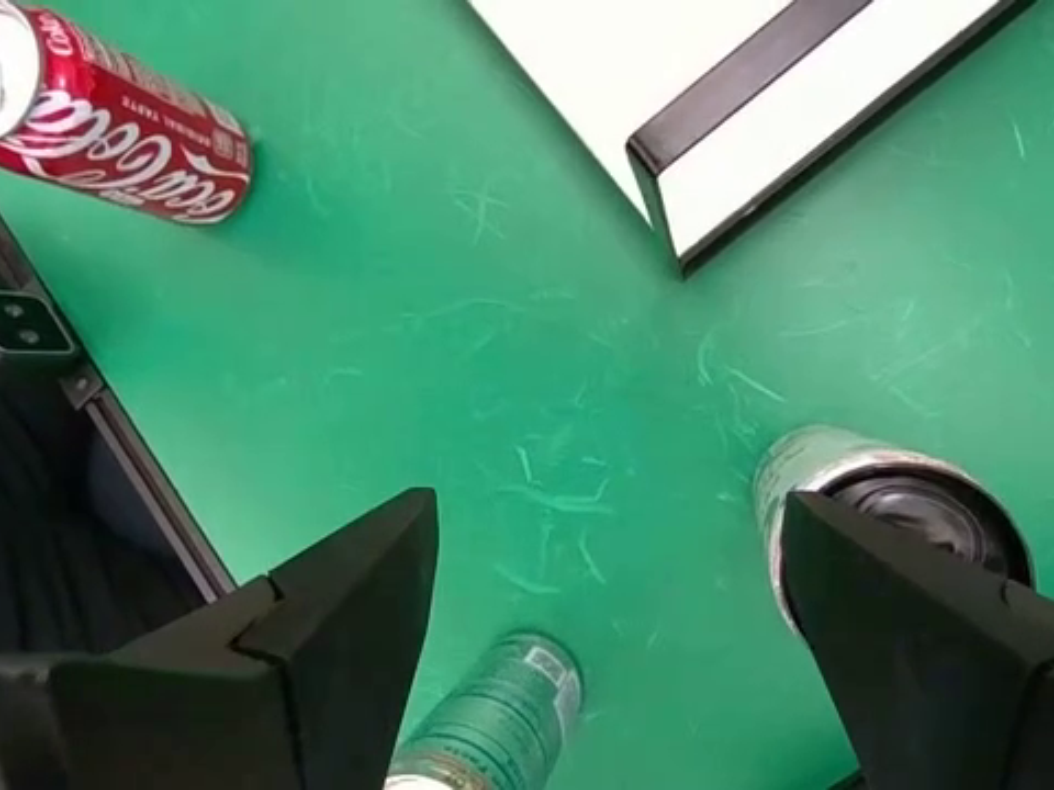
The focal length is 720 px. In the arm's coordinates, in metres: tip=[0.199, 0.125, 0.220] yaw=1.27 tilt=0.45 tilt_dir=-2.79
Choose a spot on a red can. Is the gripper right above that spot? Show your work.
Red can: pixel (64, 110)
Spot straight below the gripper: (715, 441)
Offset right in the picture ~ -0.237 m
Offset up in the picture ~ 0.130 m
Picture right, in the arm's axes = (cos(yaw), sin(yaw)) = (cos(1.27), sin(1.27)) = (0.296, 0.955)
Picture up, in the arm's axes = (-sin(yaw), cos(yaw)) = (-0.955, 0.296)
Move = offset right * picture right + offset up * picture up = -0.237 * (0.296, 0.955) + 0.130 * (-0.955, 0.296) = (-0.194, -0.188) m
New position = tip + move = (0.199, 0.125) + (-0.194, -0.188) = (0.005, -0.063) m
Length of the move = sqrt((-0.194)**2 + (-0.188)**2) = 0.270 m
Lined up (within 0.02 m)? 0.270 >= 0.02, so no
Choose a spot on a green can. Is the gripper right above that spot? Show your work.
Green can: pixel (488, 738)
Spot straight below the gripper: (715, 441)
Offset right in the picture ~ -0.070 m
Offset up in the picture ~ -0.101 m
Picture right, in the arm's axes = (cos(yaw), sin(yaw)) = (cos(1.27), sin(1.27)) = (0.296, 0.955)
Picture up, in the arm's axes = (-sin(yaw), cos(yaw)) = (-0.955, 0.296)
Move = offset right * picture right + offset up * picture up = -0.070 * (0.296, 0.955) + (-0.101) * (-0.955, 0.296) = (0.076, -0.097) m
New position = tip + move = (0.199, 0.125) + (0.076, -0.097) = (0.275, 0.028) m
Length of the move = sqrt(0.076**2 + (-0.097)**2) = 0.123 m
Lined up (within 0.02 m)? 0.123 >= 0.02, so no
